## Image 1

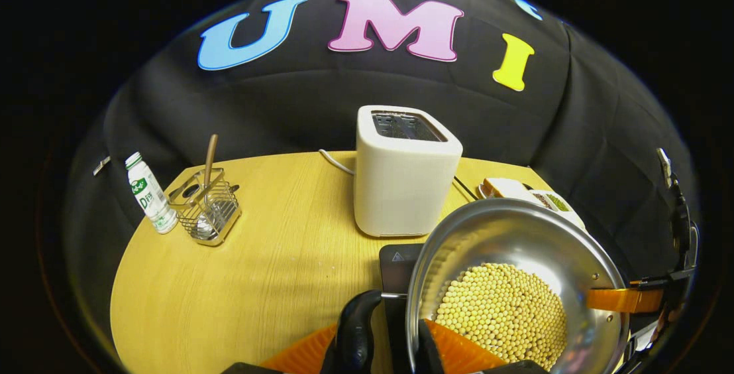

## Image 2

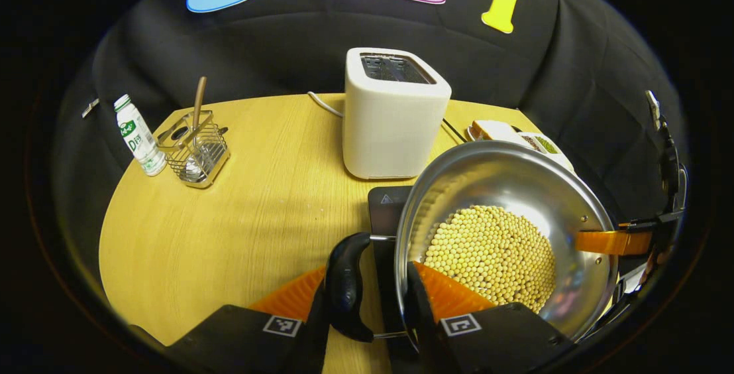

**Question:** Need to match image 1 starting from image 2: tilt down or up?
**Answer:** Up

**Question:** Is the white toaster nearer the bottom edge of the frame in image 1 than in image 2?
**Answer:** Yes

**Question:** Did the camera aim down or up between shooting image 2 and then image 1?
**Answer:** Up

